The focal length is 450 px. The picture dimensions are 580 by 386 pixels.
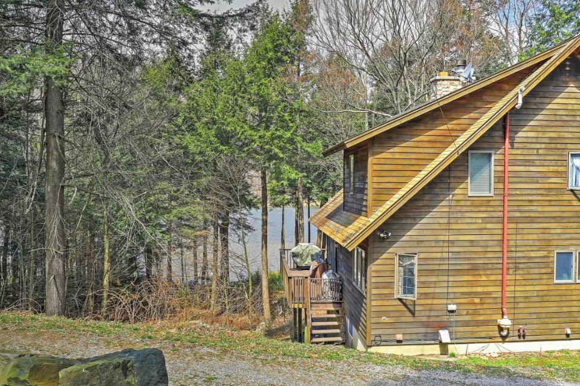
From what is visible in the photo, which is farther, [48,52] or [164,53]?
[164,53]

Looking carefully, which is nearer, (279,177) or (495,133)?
(495,133)

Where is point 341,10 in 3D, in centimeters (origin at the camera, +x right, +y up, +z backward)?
(253, 891, -2239)

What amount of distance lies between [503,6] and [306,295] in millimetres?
21903

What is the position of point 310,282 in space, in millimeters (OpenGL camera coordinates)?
(720, -3117, -15453)

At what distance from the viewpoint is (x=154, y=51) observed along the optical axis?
12.6 metres

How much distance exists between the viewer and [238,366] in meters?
9.00

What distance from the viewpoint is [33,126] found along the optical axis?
21297 millimetres

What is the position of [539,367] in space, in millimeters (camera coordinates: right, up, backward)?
(6083, -4256, -10634)

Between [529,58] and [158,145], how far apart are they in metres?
16.0

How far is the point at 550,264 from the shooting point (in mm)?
12341

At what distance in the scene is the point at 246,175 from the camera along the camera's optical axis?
22.1 meters

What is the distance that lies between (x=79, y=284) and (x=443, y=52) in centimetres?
2077

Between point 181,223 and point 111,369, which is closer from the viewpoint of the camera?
point 111,369

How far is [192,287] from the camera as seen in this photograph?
24778 millimetres

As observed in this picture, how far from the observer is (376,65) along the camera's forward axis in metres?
22.3

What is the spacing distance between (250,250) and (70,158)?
19.6m

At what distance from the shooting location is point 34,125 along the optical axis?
22.8 m

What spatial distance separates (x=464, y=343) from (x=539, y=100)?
23.1ft

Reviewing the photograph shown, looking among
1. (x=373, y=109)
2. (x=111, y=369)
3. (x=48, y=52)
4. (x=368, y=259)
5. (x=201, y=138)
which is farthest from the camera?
(x=373, y=109)

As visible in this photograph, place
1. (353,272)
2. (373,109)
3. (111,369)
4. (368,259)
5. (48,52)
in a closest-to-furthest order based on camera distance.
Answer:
1. (111,369)
2. (48,52)
3. (368,259)
4. (353,272)
5. (373,109)

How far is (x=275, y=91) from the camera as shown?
2028 cm

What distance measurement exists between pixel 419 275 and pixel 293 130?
1074 cm
